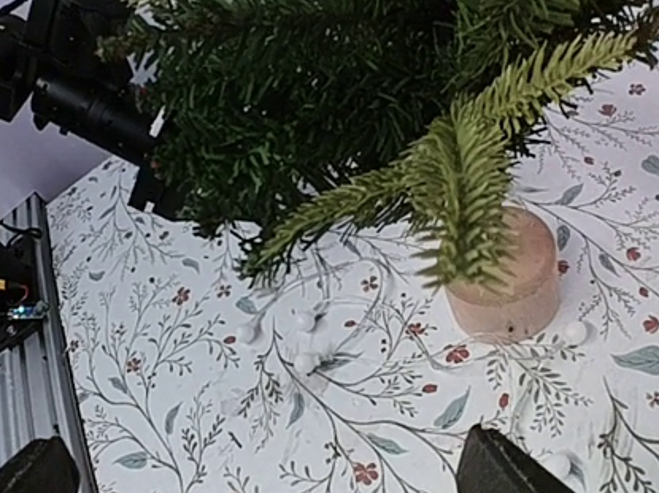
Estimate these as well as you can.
[INFO] left/right shift for the tree: Right 5.1 cm.
[INFO] left/right shift for the small white bulb at (305, 362): Right 3.5 cm.
[INFO] left/right shift for the white ball at (577, 330): Right 19.9 cm.
[INFO] forward fingertip travel left to the small white bulb at (305, 362): 22.5 cm.
[INFO] approach-axis distance from the gripper tips to the tree: 13.4 cm.
[INFO] Aim at the tree image vertical direction: Up.
[INFO] the white ball at (577, 330) range from camera: 29.0 cm.
